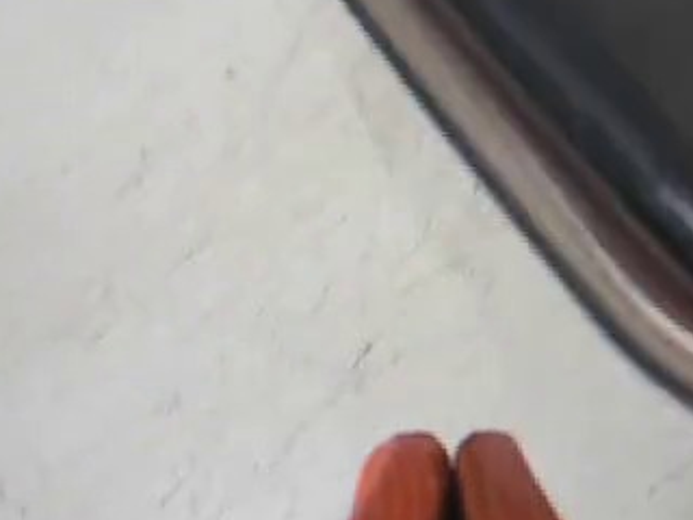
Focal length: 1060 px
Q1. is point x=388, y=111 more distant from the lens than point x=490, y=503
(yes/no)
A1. Yes

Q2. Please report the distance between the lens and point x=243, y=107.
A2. 23.9 centimeters

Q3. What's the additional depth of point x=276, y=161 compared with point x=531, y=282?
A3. 4.0 centimeters

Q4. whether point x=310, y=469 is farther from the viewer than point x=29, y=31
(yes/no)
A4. No

